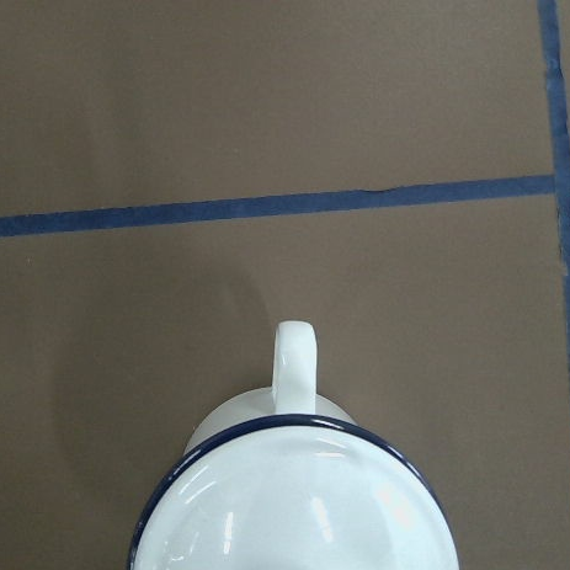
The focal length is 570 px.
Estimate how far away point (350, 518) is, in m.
0.169
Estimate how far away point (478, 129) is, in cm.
28.5
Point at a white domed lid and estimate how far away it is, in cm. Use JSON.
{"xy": [288, 501], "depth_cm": 16.9}
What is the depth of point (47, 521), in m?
0.279
